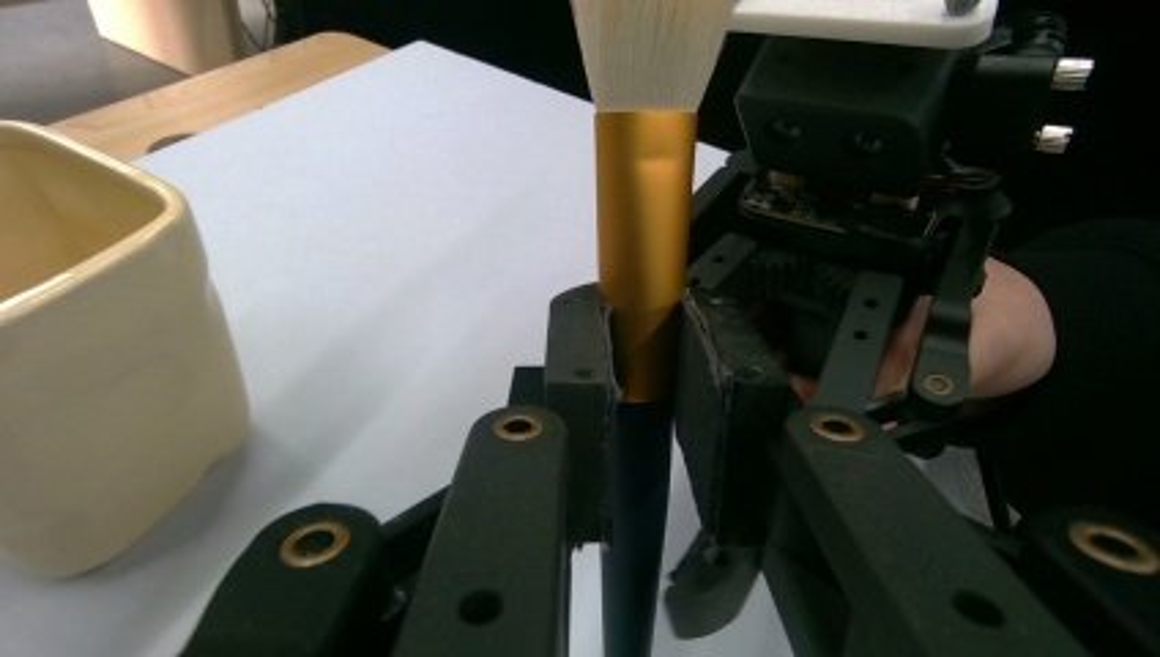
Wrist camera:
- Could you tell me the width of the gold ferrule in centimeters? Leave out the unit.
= 1.2
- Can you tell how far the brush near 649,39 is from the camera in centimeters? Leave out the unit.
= 7.4
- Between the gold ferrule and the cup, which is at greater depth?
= cup
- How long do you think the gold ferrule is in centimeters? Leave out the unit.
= 4.2
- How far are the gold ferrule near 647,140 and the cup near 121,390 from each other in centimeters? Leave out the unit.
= 16.8
